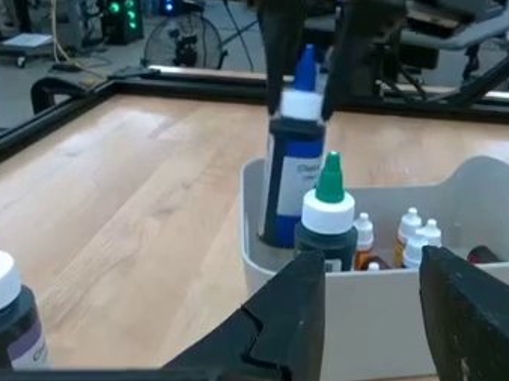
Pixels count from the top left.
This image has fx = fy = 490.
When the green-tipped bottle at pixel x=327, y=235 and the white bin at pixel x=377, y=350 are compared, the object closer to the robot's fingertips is the green-tipped bottle.
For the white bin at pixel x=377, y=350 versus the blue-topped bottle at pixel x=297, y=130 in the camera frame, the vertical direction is down.
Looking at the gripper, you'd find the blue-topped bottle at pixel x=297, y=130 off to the left in this shot.
